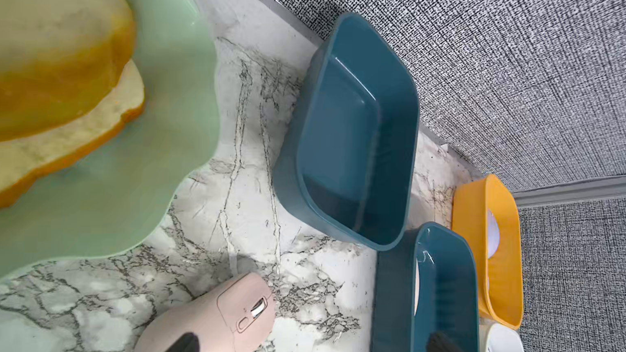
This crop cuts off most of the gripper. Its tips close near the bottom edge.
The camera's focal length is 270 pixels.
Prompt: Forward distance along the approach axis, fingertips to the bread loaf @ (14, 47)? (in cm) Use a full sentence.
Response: Along the gripper's pointing direction, the bread loaf @ (14, 47) lies ahead of the fingertips by 7.3 centimetres.

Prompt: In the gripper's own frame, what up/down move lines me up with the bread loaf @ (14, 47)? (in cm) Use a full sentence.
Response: The TCP, moving up or down in the gripper frame to center on the bread loaf @ (14, 47), needs to go 8.6 centimetres up.

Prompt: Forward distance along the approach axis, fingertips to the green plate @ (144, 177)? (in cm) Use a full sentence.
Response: Along the gripper's pointing direction, the green plate @ (144, 177) lies ahead of the fingertips by 10.7 centimetres.

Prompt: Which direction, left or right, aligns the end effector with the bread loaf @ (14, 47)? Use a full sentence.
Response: Horizontally, the bread loaf @ (14, 47) is offset from the gripper to the left.

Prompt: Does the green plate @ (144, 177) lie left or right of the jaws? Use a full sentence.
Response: From the hand's current position, the green plate @ (144, 177) is to the left.

